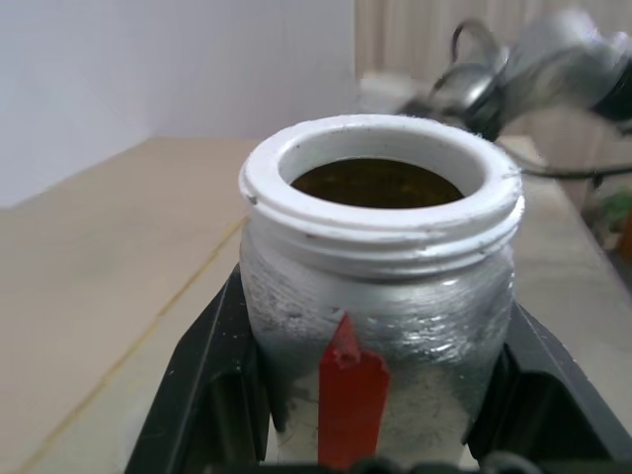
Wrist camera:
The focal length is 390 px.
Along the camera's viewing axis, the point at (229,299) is 0.071 metres out.
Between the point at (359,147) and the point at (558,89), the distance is 0.302 metres.
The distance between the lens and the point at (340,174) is 0.071 metres.
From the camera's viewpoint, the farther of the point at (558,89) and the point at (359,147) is the point at (558,89).
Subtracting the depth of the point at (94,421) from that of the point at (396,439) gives -0.184 metres.
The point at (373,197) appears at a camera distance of 0.074 metres.
